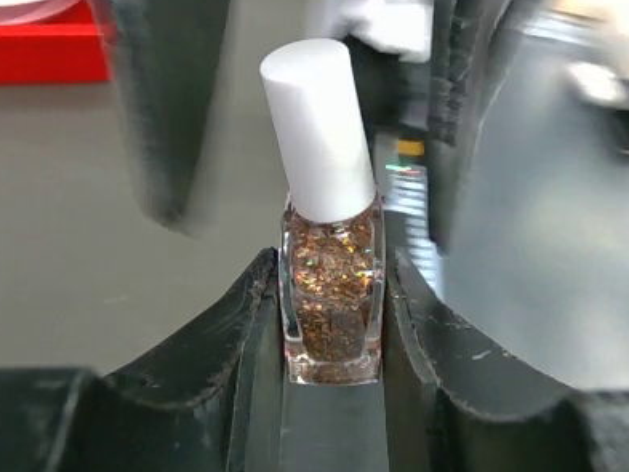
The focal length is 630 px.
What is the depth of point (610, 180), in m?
0.699
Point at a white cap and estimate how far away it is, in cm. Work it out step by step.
Location: (319, 127)
Edges: (299, 42), (342, 219)
Size in pixels = sqrt((342 - 299)^2 + (219 - 42)^2) = 182 px
True size: about 3.3 cm
Distance from the camera = focal length * true size / size in pixels = 630 * 3.3 / 182 = 11.4 cm
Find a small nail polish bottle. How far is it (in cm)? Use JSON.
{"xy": [332, 308], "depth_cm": 11.8}
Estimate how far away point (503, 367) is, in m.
0.080
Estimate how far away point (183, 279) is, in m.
0.503
